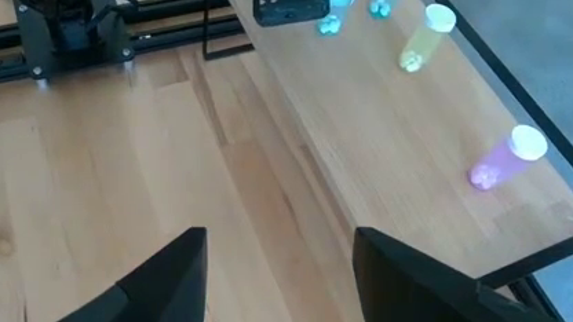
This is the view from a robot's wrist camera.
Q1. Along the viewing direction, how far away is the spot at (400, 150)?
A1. 385 millimeters.

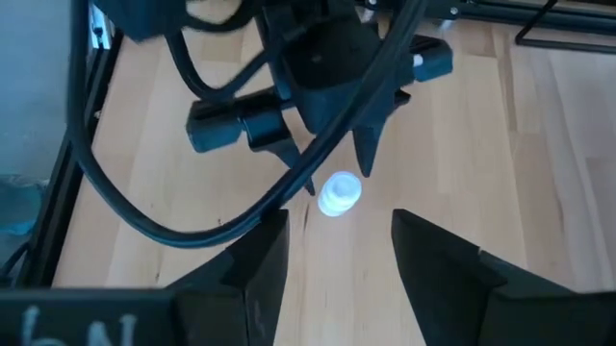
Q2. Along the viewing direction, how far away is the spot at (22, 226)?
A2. 1034 millimeters.

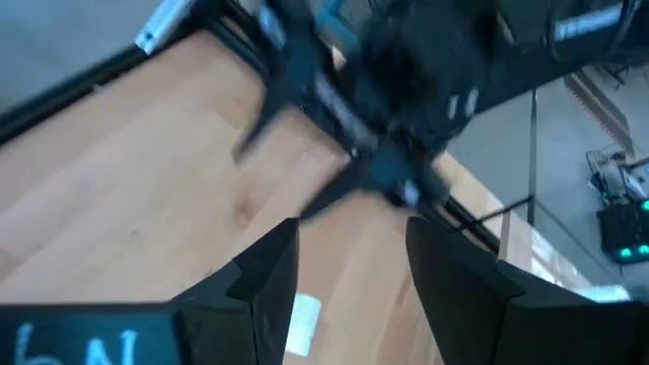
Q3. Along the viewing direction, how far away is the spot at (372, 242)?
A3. 496 millimeters.

